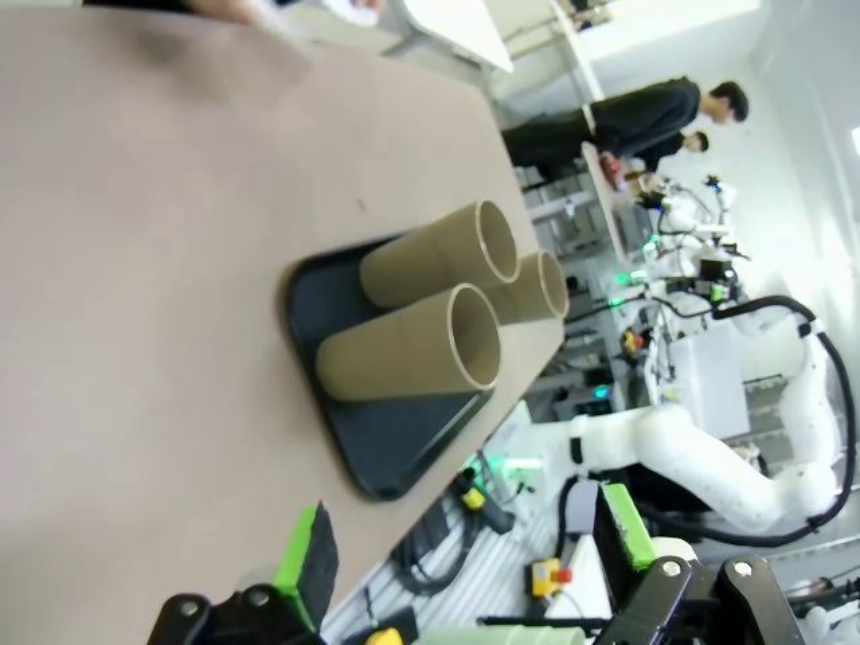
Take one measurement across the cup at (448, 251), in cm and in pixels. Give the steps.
Real span: about 17.0 cm
Edge pixels: (360, 271), (513, 237)
Span in the image = sqrt((513 - 360)^2 + (271 - 237)^2) = 157 px
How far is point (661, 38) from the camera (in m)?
3.036
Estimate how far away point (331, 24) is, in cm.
203.2
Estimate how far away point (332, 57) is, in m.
0.580
